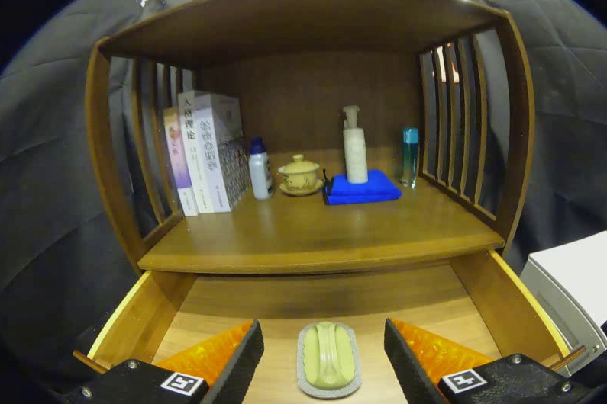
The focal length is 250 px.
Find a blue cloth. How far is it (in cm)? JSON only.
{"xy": [369, 192], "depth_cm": 45.0}
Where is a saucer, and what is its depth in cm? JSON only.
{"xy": [292, 192], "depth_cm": 50.0}
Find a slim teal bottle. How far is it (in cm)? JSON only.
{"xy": [410, 133], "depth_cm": 46.5}
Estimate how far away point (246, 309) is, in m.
0.36
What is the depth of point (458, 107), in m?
0.37
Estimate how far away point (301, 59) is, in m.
0.47
